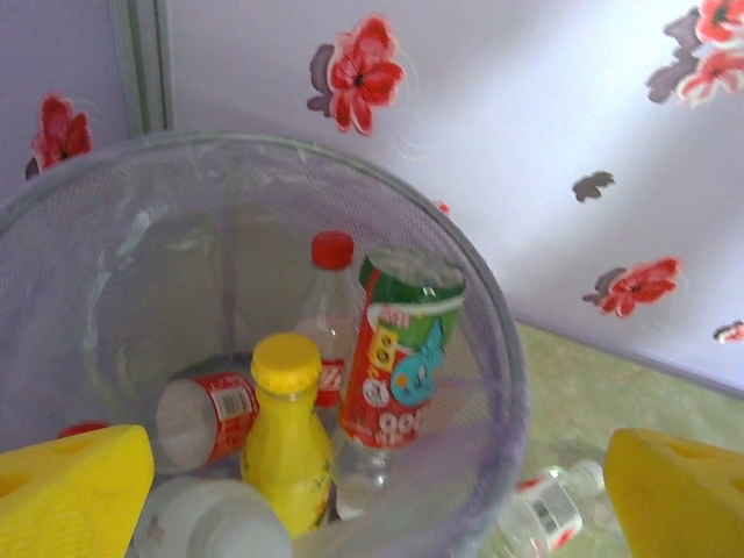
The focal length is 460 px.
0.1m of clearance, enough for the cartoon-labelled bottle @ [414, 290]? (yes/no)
yes
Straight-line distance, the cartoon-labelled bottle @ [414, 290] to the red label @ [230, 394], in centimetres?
17.5cm
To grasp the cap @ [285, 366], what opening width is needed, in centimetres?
4.1cm
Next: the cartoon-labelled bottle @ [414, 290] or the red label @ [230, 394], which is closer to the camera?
the cartoon-labelled bottle
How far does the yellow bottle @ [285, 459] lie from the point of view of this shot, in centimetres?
30.2cm
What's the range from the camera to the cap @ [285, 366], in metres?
0.279m
